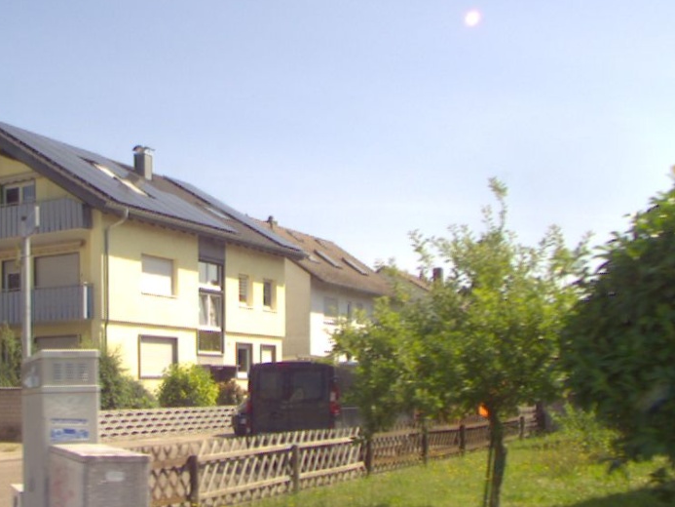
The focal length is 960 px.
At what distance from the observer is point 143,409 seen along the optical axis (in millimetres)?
27798

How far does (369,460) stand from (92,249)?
19585mm

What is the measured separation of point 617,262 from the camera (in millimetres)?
6310

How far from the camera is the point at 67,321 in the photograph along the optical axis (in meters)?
30.3

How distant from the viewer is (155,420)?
27619 mm

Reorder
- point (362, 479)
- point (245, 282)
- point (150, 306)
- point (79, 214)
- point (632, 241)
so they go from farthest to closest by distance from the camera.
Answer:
point (245, 282) → point (150, 306) → point (79, 214) → point (362, 479) → point (632, 241)

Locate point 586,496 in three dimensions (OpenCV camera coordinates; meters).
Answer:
(2.84, 2.74, 11.71)

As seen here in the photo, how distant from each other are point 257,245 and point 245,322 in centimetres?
307

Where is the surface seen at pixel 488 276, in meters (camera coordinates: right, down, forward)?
(1.36, 0.23, 9.49)

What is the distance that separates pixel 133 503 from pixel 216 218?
35.7m

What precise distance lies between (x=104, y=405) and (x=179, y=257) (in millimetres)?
29875

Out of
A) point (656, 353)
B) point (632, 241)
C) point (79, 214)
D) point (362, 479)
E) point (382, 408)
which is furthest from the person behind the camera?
point (79, 214)

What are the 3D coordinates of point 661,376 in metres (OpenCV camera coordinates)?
(1.59, 0.62, 5.23)

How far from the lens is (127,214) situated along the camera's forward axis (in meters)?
30.3

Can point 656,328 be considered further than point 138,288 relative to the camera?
No

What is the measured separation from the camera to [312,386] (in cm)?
1972

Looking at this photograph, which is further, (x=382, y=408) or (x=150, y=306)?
(x=150, y=306)

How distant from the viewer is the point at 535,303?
9.13 meters

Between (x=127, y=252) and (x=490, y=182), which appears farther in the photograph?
(x=127, y=252)

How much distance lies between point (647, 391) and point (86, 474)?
2936mm

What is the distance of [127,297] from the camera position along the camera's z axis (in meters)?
31.4

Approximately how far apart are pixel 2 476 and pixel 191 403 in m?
15.3

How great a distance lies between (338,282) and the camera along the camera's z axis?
52400 millimetres
